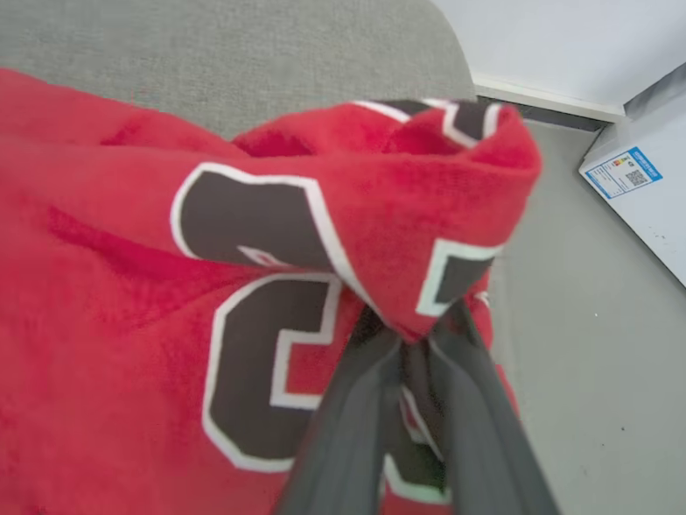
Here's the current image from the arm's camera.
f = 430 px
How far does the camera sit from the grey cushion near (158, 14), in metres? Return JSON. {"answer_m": 0.218}
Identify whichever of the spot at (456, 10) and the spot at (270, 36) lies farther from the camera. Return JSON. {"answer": "spot at (456, 10)"}
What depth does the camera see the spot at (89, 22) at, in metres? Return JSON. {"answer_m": 0.205}
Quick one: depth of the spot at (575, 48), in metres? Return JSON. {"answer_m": 0.534}
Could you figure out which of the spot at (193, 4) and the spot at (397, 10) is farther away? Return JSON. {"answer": "spot at (397, 10)"}
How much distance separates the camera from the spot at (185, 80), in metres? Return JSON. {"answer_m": 0.210}
